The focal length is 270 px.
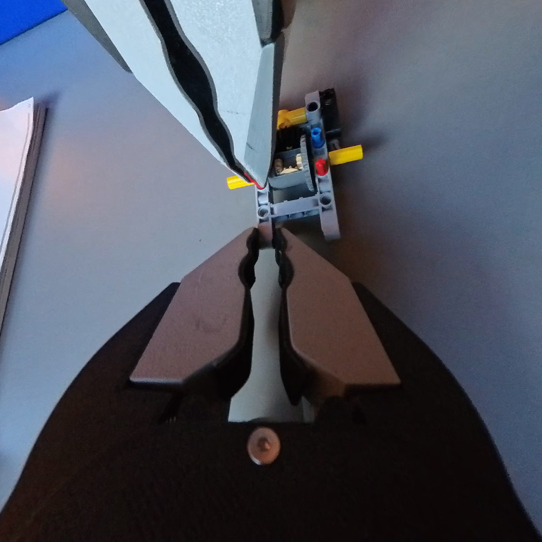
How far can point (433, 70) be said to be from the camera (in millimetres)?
150

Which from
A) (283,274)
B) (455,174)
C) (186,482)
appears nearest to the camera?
(186,482)

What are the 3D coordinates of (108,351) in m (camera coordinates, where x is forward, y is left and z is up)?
(0.072, 0.042, -0.021)

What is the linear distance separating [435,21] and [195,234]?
19.0cm

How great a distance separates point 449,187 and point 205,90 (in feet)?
0.412

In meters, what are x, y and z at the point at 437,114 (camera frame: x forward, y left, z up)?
(0.145, -0.090, 0.086)

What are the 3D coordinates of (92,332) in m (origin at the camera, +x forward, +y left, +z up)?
(0.170, 0.111, -0.037)

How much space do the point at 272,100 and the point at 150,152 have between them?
0.126m

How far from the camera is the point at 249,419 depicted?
14.2 centimetres

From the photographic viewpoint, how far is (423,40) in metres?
0.154

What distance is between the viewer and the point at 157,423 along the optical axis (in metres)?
0.058

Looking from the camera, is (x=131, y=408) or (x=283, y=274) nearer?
(x=131, y=408)

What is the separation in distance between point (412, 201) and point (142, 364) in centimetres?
14.1

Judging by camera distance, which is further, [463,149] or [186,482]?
[463,149]

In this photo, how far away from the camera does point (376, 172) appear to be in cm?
14.8

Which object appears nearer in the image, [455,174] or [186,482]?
[186,482]

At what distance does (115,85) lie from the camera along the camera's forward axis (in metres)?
0.201

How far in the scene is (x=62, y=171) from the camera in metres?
0.198

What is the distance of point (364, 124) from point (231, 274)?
0.123m

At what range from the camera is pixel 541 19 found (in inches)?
5.55

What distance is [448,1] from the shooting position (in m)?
0.154

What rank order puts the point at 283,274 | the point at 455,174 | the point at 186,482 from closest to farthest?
the point at 186,482
the point at 283,274
the point at 455,174

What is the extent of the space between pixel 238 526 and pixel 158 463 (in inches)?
0.65
